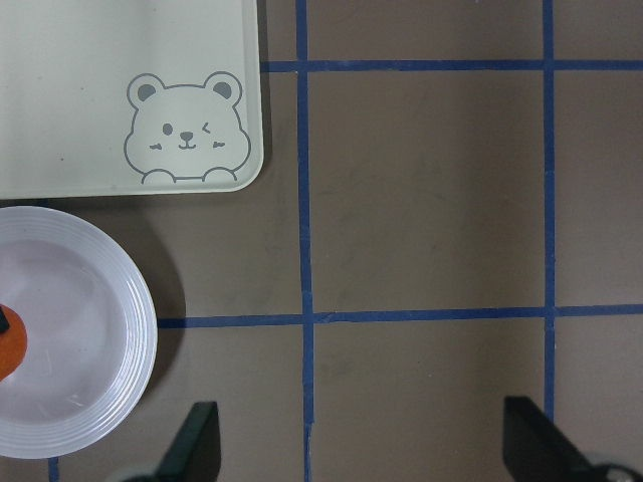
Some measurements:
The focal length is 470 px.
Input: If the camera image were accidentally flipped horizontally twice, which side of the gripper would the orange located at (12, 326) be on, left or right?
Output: left
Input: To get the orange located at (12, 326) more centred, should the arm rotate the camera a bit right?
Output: no
